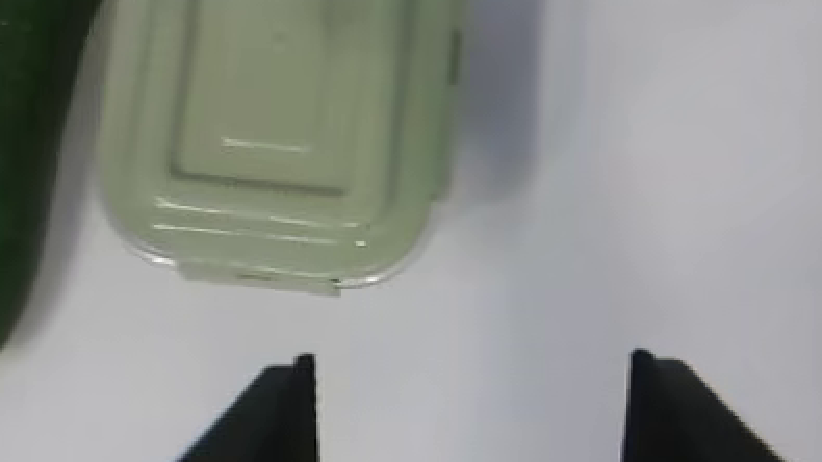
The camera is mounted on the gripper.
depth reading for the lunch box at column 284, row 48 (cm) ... 31.0
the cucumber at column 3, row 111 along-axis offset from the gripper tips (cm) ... 22.1
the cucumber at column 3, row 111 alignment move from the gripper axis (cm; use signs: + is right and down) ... -14.6, 3.3
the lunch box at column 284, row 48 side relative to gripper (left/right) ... left
